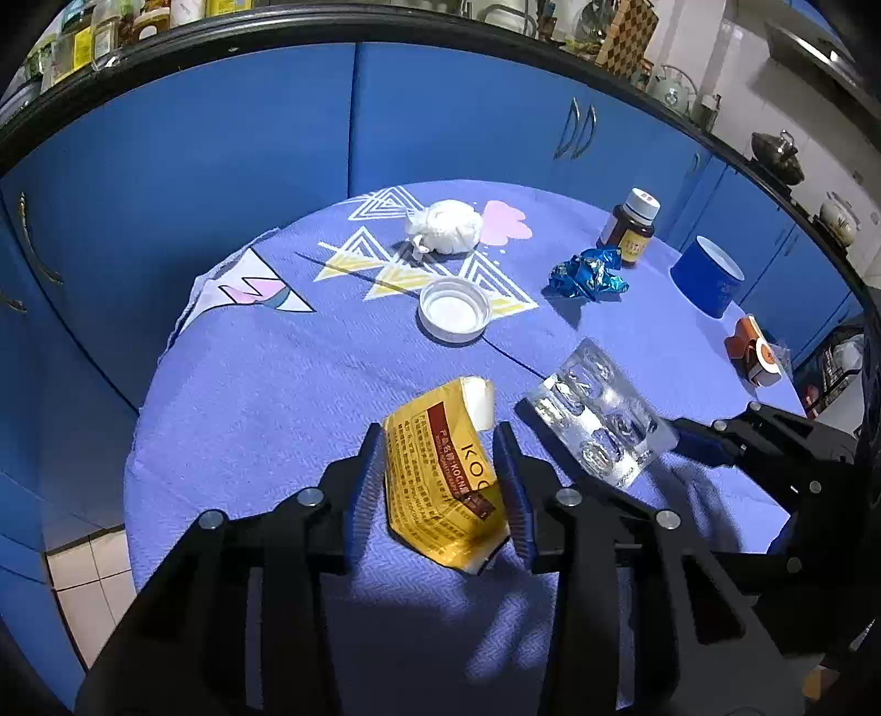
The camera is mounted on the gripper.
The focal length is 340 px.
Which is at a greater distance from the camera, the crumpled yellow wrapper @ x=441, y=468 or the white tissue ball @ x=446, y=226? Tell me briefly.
The white tissue ball is further away.
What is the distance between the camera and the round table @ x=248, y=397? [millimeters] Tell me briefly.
Maybe 138 mm.
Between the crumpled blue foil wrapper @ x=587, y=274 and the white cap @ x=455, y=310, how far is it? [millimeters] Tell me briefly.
Somewhere around 94 mm.
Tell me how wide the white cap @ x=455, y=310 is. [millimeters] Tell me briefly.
41 mm or so.
